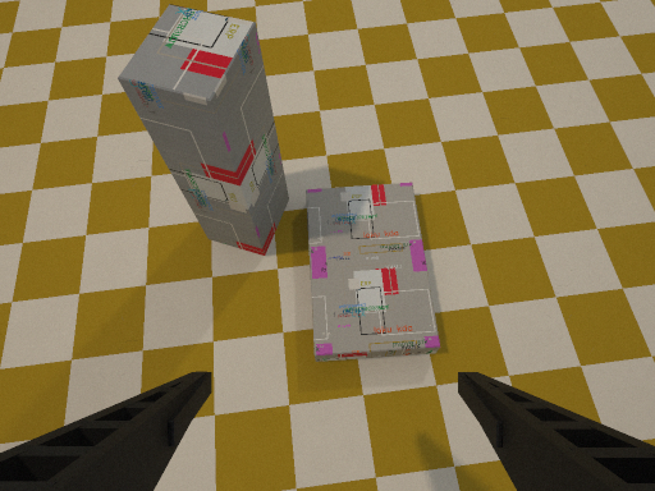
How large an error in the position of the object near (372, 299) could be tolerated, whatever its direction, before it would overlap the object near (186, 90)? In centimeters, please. 1.6 cm.
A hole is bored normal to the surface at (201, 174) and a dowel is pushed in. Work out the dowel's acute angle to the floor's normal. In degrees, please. 90 degrees.
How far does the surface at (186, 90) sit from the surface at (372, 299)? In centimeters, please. 19.5 cm.
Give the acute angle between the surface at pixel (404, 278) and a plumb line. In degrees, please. 90 degrees.
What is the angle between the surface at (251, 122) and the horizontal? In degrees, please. 90 degrees.
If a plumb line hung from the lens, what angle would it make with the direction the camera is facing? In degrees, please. 26 degrees.
